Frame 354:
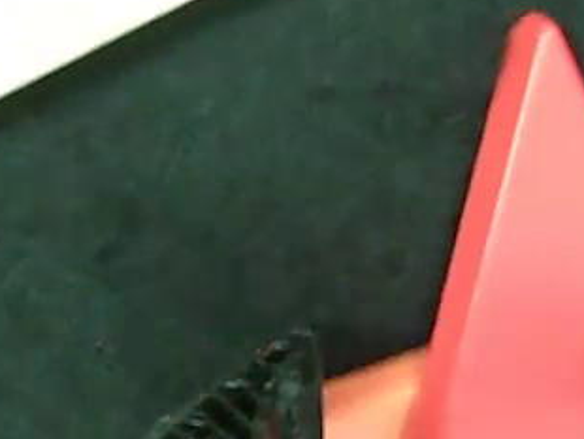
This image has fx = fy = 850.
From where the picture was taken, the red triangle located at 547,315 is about 11.1 centimetres away.
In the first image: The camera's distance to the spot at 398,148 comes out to 11.2 centimetres.
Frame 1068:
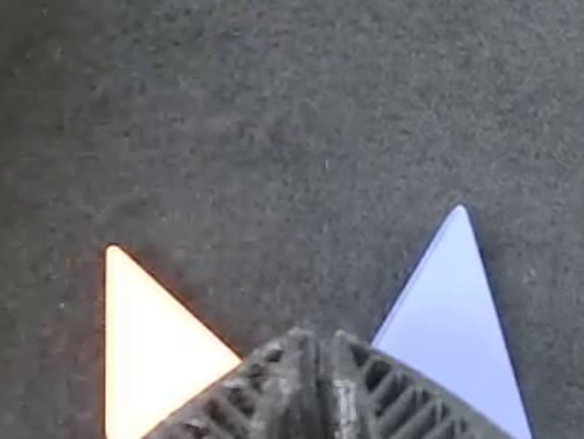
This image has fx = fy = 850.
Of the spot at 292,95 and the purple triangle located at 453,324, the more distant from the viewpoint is the spot at 292,95.
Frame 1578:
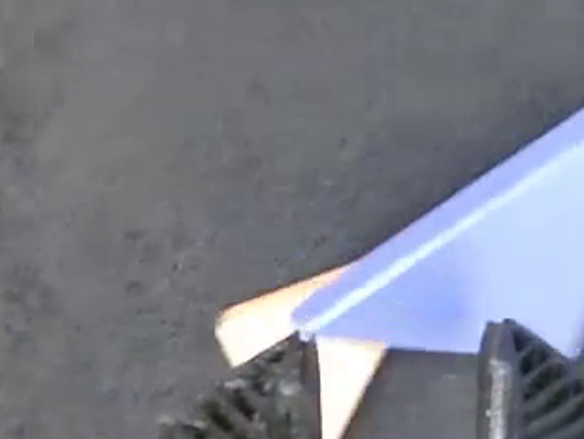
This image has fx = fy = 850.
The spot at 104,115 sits 13.5 centimetres from the camera.
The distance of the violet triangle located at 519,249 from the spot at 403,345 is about 2.4 centimetres.
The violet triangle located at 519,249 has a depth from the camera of 13.2 centimetres.
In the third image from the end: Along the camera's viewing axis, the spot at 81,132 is 11.5 centimetres out.
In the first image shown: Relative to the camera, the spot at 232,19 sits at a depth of 10.7 centimetres.
